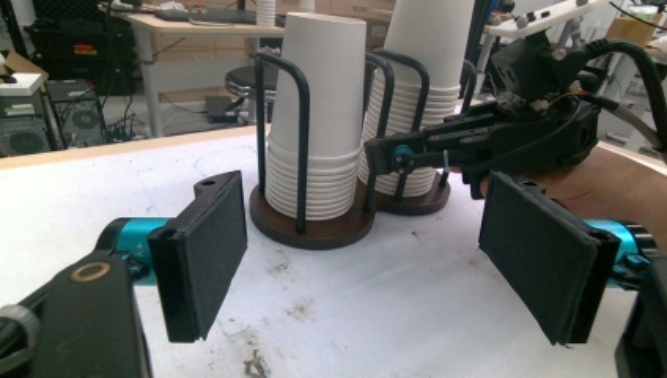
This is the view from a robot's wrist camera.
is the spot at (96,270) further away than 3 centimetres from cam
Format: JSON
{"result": true}
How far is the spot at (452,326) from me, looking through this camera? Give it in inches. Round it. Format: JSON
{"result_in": 8}
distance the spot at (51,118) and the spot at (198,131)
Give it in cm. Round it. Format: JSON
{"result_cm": 78}
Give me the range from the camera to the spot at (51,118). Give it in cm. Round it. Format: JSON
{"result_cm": 129}
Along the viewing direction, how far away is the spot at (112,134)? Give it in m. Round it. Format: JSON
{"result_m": 1.74}
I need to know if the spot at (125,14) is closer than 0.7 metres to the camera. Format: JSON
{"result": false}
